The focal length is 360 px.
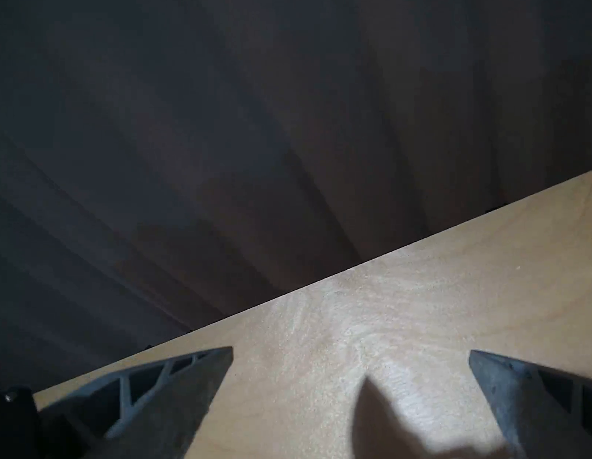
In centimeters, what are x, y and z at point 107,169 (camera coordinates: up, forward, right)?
(12.9, 78.2, -40.3)

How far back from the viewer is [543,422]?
0.212ft

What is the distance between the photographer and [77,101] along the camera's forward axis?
0.672 metres

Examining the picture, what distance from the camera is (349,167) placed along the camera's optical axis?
2.733ft

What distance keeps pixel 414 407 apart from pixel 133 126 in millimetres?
729

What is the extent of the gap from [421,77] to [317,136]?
244 mm

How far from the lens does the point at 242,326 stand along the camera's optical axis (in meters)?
0.264

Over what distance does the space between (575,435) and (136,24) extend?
73.0cm

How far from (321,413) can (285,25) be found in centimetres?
61.4

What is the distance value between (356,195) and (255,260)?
34.6cm

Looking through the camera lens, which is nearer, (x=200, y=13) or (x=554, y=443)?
(x=554, y=443)

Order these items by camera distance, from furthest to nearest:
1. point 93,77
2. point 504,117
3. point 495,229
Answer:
point 504,117
point 93,77
point 495,229

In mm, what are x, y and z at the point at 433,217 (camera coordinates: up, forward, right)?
(38, 976, 381)

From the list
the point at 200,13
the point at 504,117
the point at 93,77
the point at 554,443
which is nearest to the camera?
the point at 554,443

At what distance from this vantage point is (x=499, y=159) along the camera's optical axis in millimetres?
840

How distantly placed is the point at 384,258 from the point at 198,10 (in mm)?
556

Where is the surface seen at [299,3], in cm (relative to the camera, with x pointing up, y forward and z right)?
(37.4, 58.2, -0.1)

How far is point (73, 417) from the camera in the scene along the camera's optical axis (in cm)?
6.7

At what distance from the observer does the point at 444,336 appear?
18.9 cm

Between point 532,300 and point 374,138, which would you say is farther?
point 374,138

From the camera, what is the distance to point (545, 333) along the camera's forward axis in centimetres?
16.4

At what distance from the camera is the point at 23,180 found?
77.0 cm

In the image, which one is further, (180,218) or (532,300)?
(180,218)
